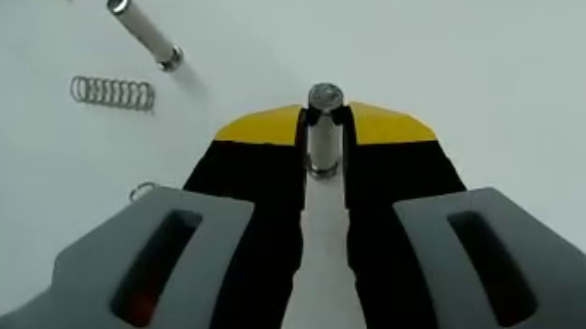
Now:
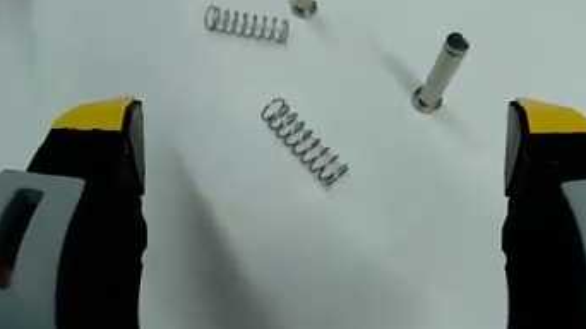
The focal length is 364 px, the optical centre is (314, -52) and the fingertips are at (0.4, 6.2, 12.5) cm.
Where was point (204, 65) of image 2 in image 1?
[84, 144]
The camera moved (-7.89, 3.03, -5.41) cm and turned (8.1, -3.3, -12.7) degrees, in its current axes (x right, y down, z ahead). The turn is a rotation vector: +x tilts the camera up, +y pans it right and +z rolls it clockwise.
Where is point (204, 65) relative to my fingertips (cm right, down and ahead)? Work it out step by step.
Same point in image 1: (84, 144)
Lens distortion: too large to triangulate
Depth ≈ 20.1 cm
Right of the camera ≈ -6.5 cm
Down from the camera ≈ 7.0 cm
Offset = (right, down, depth) − fingertips = (-6.5, 7.0, 20.1) − (0.4, 6.2, 12.5) = (-6.9, 0.8, 7.6) cm
Between the fingers? no
